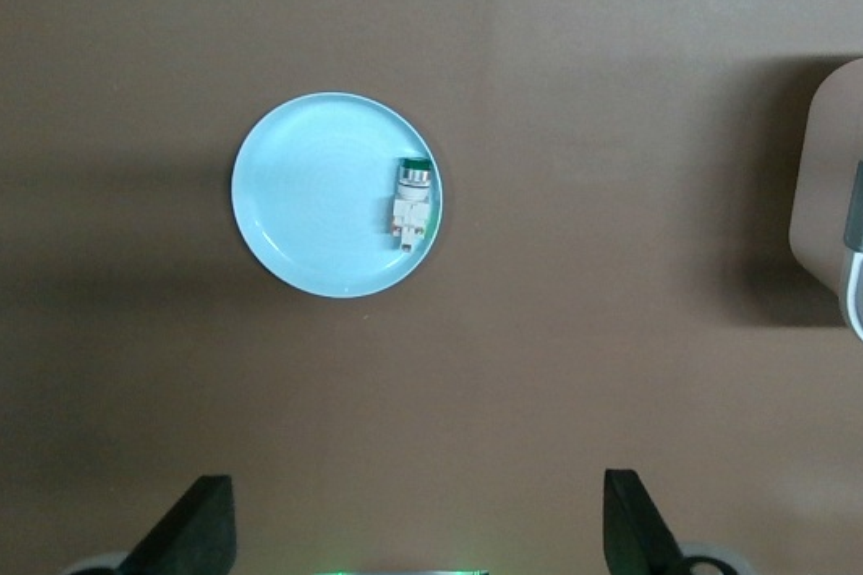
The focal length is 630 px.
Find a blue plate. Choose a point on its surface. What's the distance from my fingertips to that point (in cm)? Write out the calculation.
Where the fingertips would meet: pixel (422, 486), depth ≈ 16.4 cm
Blue plate: pixel (318, 166), depth ≈ 55.8 cm
Forward = object depth - fingertip depth = 55.8 - 16.4 = 39.4 cm
Right of the fingertips ≈ -11.7 cm
Down from the fingertips ≈ -13.6 cm
Total distance = √(forward² + right² + down²) = √(39.4² + (-11.7)² + (-13.6)²) = 43.3 cm
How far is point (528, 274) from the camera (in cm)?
59.8
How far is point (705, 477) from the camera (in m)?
0.671
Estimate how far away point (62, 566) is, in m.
0.687
